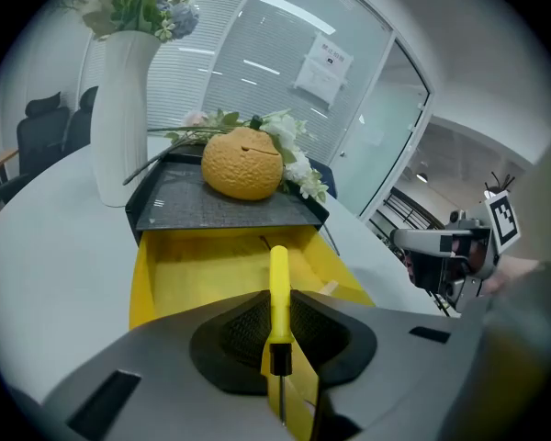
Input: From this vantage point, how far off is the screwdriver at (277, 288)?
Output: That's 108 millimeters.
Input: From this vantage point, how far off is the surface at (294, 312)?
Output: That's 93 millimeters.
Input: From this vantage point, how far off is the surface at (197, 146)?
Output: That's 213 millimeters.
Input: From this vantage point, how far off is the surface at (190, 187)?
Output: That's 139 millimeters.
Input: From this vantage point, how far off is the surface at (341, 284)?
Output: That's 146 millimeters.
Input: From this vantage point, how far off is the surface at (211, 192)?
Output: That's 147 millimeters.
